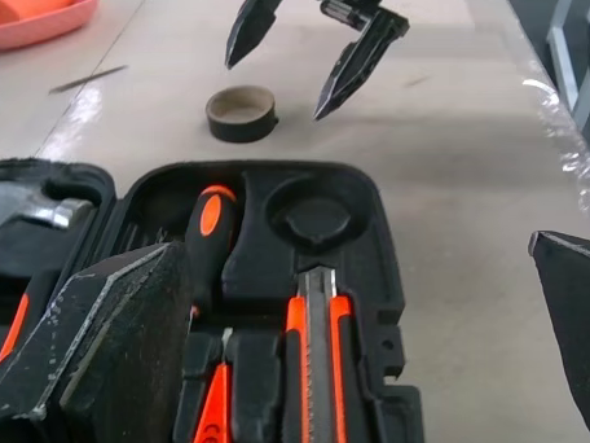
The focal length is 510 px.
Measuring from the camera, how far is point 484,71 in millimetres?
409

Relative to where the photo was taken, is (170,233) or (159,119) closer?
(170,233)

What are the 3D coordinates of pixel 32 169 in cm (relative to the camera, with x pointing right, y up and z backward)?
(-14.9, 3.0, -29.4)

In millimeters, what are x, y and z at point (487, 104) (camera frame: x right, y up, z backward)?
(142, 87, -374)

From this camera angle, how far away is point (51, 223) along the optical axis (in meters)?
0.271

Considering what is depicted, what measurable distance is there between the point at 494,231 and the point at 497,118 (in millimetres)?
117

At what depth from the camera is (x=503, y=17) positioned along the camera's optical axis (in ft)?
1.565

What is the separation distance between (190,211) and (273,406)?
5.06 inches

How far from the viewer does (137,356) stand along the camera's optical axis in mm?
68

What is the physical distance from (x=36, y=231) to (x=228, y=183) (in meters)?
0.102

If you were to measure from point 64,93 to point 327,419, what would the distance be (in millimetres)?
344

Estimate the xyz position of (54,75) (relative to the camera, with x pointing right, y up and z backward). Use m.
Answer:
(-0.202, 0.123, -0.435)

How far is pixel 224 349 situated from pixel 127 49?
350mm

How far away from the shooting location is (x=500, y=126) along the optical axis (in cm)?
35.4

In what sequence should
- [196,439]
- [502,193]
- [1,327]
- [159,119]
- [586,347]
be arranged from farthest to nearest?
[159,119] → [502,193] → [1,327] → [196,439] → [586,347]

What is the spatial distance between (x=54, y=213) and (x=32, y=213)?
0.48 inches

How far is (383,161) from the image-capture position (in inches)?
12.87

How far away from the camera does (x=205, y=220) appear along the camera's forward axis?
0.877 feet

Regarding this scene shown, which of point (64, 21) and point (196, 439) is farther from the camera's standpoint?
point (64, 21)

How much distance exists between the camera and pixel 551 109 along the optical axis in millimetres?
368

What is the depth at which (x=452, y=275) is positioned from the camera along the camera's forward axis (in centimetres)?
25.8

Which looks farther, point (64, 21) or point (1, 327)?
point (64, 21)

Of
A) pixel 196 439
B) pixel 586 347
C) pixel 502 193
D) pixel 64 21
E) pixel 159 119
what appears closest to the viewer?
pixel 586 347
